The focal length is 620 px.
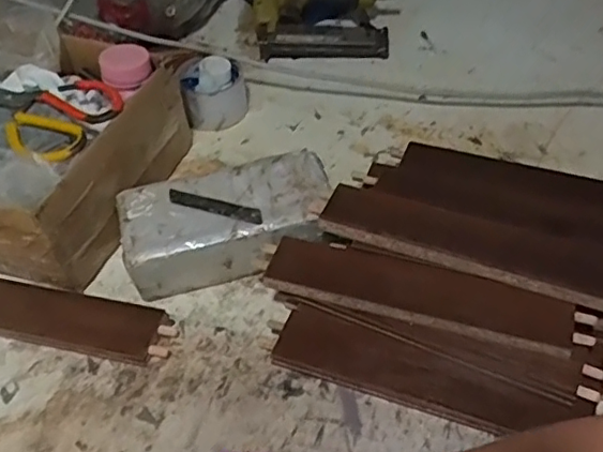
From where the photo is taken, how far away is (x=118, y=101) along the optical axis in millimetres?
614

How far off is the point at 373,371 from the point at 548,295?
0.157 meters

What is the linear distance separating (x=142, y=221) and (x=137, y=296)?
75mm

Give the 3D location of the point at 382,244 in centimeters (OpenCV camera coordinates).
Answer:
(7.2, 1.7, 54.5)

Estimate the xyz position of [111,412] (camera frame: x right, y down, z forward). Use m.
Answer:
(-0.153, 0.151, 0.506)

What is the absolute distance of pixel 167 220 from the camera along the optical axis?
588mm

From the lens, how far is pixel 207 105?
0.748 metres

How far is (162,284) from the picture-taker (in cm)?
58.6

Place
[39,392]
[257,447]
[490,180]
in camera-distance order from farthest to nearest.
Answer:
[490,180]
[39,392]
[257,447]

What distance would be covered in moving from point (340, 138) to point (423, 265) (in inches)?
10.89

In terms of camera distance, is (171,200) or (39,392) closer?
(39,392)

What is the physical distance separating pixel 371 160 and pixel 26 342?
406 millimetres

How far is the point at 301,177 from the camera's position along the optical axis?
2.025 feet

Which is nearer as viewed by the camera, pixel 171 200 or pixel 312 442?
pixel 312 442

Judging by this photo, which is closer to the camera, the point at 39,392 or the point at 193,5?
the point at 39,392

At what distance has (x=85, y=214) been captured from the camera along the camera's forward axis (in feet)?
1.891

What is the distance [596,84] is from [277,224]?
503 millimetres

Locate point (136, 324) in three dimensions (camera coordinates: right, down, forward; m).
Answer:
(-0.144, 0.086, 0.546)

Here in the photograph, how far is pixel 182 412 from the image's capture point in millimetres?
506

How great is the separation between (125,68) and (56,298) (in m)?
0.246

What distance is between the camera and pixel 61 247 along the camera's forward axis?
56.1 cm

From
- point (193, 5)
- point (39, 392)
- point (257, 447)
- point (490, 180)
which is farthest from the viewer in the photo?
point (193, 5)

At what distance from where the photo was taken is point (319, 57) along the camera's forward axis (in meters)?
0.877
